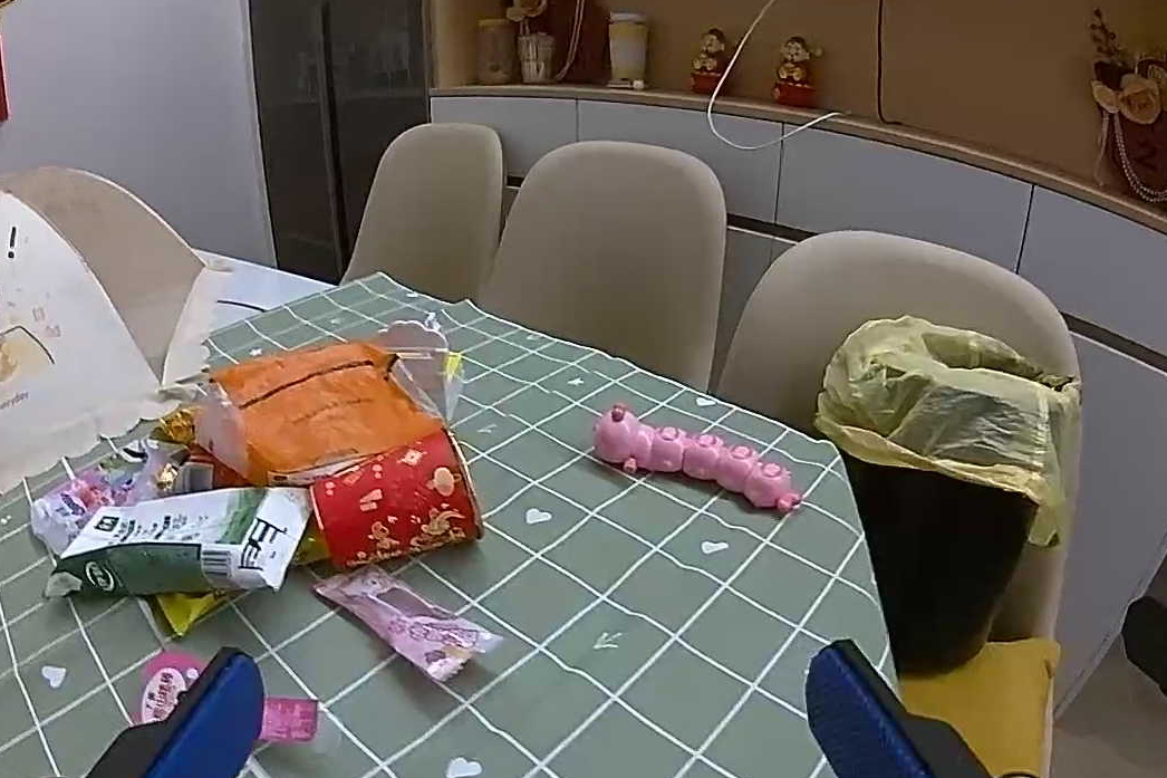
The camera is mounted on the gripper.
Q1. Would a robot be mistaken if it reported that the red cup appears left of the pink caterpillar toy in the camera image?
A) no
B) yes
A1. A

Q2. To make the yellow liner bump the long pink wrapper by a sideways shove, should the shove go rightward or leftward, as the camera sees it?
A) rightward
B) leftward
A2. B

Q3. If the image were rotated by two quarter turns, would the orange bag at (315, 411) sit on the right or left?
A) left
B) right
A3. B

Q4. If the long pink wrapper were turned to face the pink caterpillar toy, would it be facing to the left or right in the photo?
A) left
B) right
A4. B

